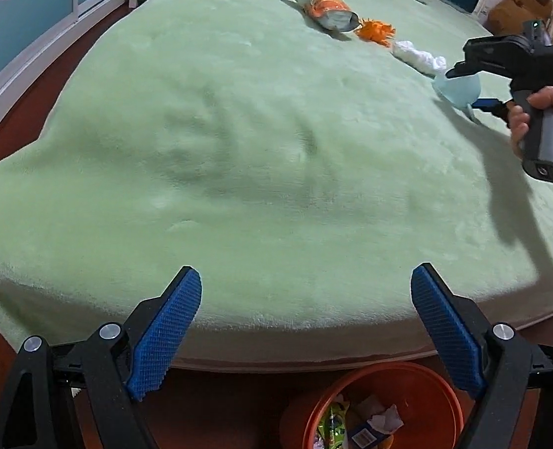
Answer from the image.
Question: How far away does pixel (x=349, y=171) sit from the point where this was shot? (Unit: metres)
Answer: Depth: 0.204 m.

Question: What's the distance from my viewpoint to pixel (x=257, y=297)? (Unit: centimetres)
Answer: I'd say 16.7 cm.

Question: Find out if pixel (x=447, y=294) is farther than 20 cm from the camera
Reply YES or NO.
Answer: NO

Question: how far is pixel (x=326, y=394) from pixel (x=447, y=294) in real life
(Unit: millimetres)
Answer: About 317 mm.

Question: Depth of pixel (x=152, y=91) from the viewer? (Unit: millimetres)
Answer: Its depth is about 195 mm.

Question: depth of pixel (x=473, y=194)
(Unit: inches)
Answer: Approximately 8.8 in.

